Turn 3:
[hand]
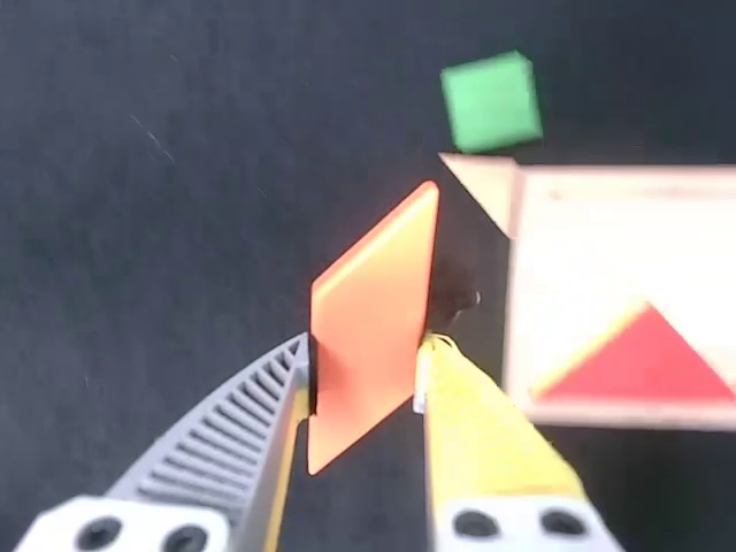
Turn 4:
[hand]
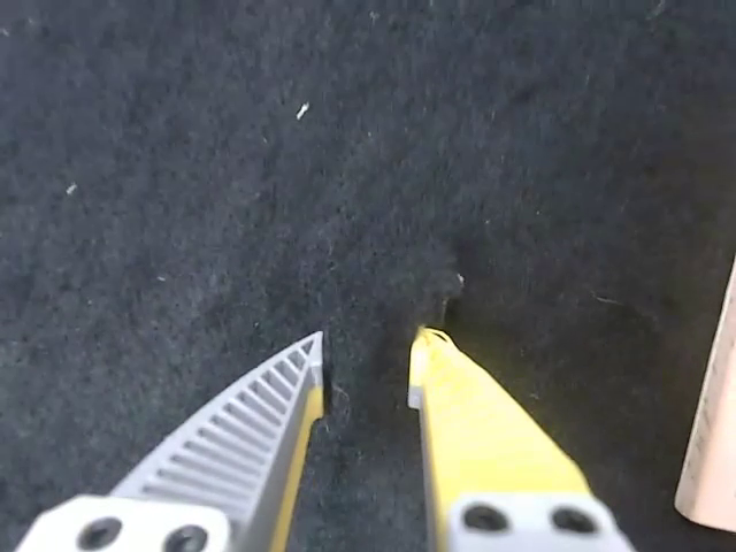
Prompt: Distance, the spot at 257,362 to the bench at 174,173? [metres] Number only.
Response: 0.057

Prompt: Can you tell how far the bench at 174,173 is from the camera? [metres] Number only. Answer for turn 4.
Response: 0.143

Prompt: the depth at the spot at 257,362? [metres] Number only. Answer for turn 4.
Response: 0.144

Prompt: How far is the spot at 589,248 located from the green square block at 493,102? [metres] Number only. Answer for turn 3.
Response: 0.078

